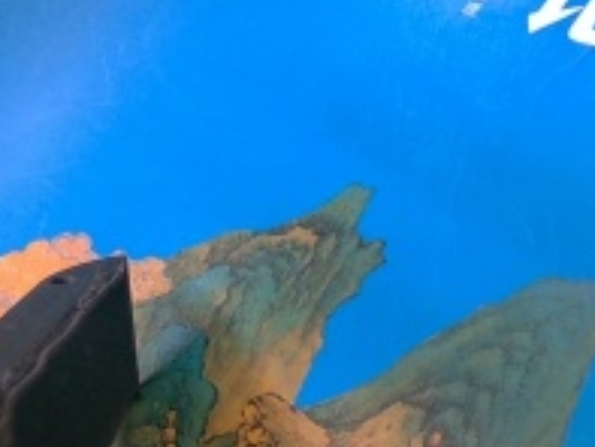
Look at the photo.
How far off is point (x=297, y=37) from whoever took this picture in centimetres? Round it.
approximately 12 cm

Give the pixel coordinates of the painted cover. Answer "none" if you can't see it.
(x=369, y=119)

